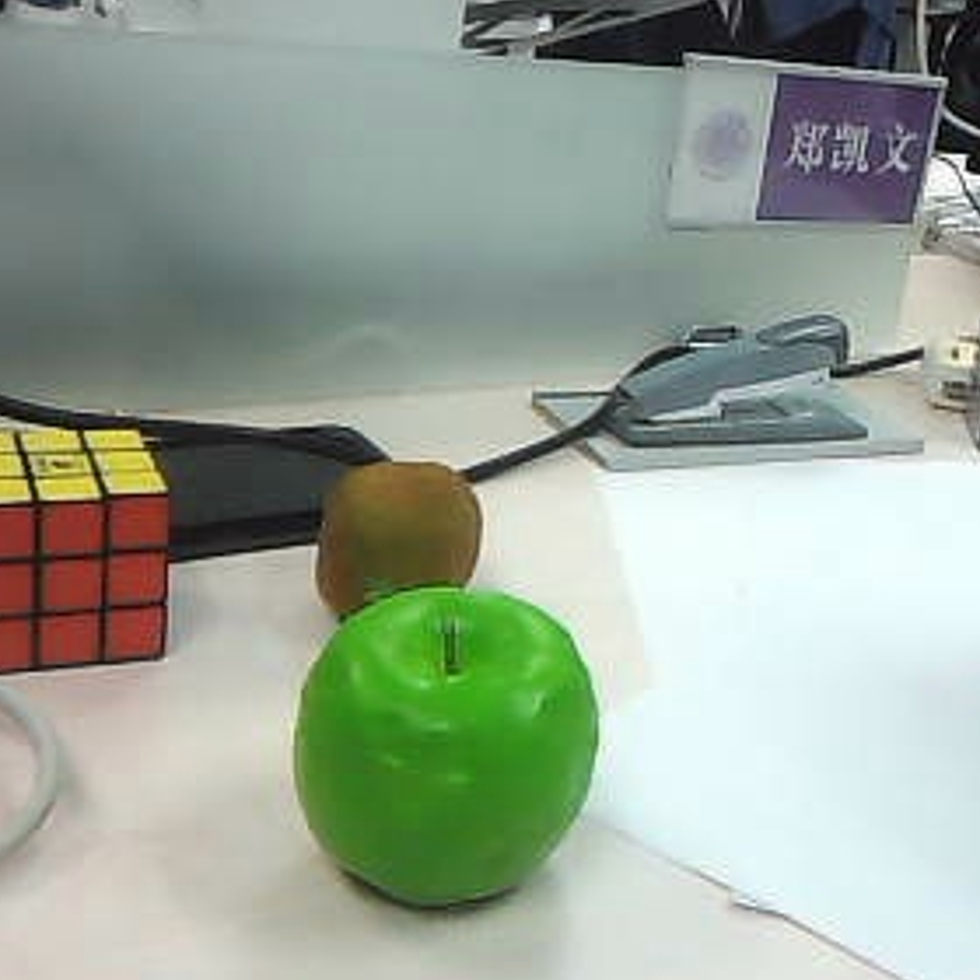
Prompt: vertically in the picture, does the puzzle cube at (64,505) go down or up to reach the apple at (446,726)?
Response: Down.

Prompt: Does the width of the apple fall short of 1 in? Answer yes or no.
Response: No.

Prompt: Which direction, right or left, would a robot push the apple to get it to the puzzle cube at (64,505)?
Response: Left.

